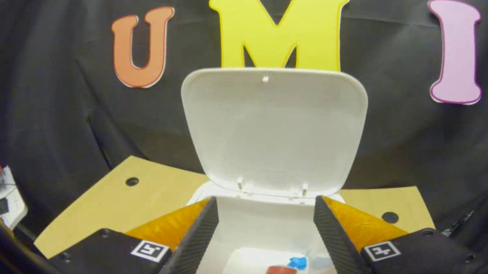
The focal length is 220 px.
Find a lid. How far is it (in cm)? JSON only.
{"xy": [276, 118], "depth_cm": 20.5}
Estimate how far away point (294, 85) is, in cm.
18.1
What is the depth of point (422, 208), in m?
0.457
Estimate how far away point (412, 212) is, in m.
0.457
